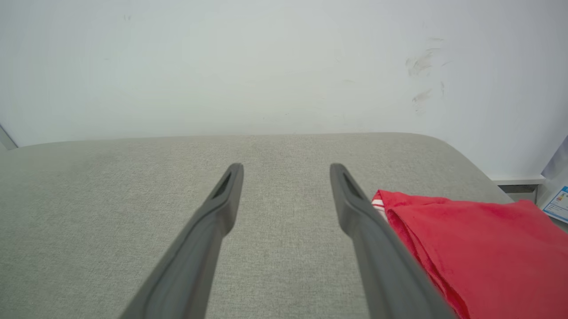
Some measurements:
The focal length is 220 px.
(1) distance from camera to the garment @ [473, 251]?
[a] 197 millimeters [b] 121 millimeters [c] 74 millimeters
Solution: a
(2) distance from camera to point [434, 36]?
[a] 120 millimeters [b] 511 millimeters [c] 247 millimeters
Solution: b
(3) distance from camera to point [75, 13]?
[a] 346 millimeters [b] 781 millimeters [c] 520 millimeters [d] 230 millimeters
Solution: c
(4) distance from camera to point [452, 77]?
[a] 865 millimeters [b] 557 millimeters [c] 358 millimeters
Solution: b
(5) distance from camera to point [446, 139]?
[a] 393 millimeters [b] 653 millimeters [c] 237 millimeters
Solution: b
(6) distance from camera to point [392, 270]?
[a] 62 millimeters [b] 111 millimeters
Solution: a
